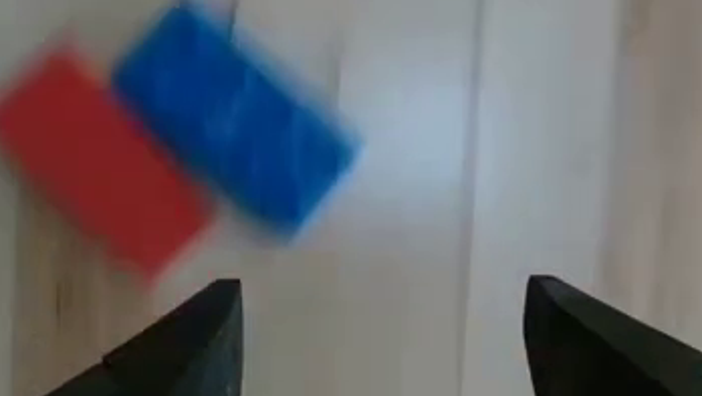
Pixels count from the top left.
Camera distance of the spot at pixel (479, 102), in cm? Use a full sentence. Measured from the camera, the spot at pixel (479, 102) is 20.2 centimeters away.
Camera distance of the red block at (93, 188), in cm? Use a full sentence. Measured from the camera, the red block at (93, 188) is 16.9 centimeters away.
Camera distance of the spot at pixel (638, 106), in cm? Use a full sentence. Measured from the camera, the spot at pixel (638, 106) is 21.0 centimeters away.
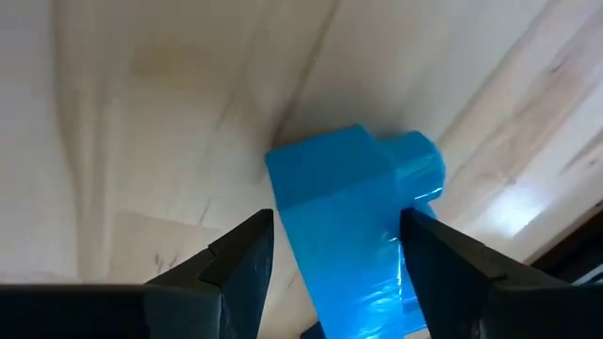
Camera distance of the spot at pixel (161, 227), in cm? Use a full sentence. Measured from the camera, the spot at pixel (161, 227) is 12.9 centimeters away.
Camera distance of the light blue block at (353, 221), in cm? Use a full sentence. Measured from the camera, the light blue block at (353, 221) is 9.9 centimeters away.
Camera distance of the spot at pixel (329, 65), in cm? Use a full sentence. Measured from the camera, the spot at pixel (329, 65) is 9.8 centimeters away.
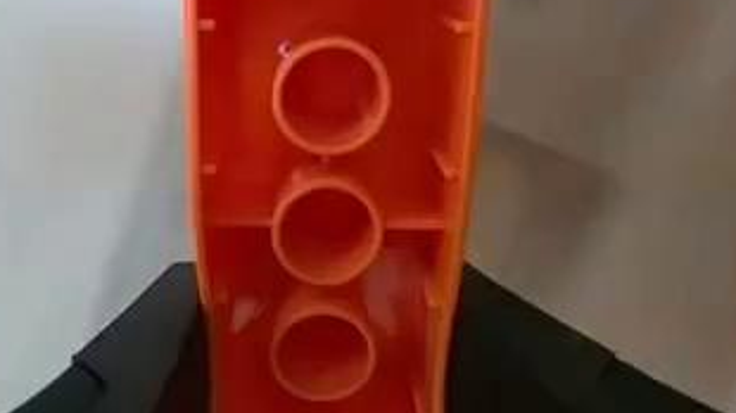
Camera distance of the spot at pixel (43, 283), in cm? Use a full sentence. Measured from the camera, the spot at pixel (43, 283) is 15.3 centimeters away.
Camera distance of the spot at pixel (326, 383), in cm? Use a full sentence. Measured from the camera, the spot at pixel (326, 383) is 9.6 centimeters away.
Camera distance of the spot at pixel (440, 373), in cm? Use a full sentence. Measured from the camera, the spot at pixel (440, 373) is 9.7 centimeters away.
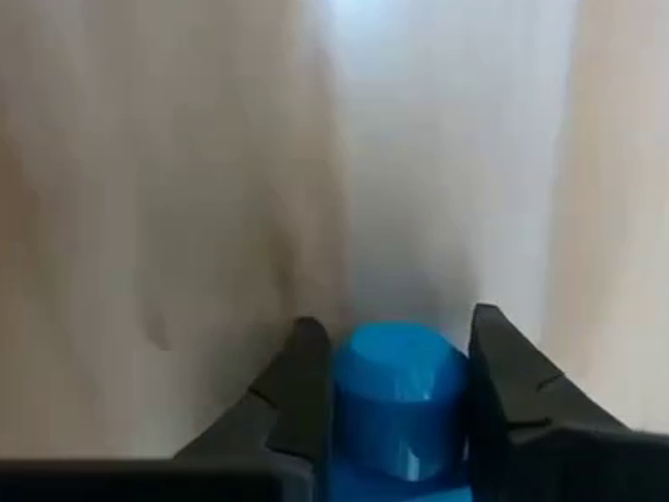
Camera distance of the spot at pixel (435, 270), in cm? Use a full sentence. Measured from the camera, the spot at pixel (435, 270) is 11.7 centimeters away.
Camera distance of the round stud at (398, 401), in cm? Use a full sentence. Measured from the camera, the round stud at (398, 401) is 8.6 centimeters away.
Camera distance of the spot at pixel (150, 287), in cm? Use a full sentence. Measured from the camera, the spot at pixel (150, 287) is 10.6 centimeters away.
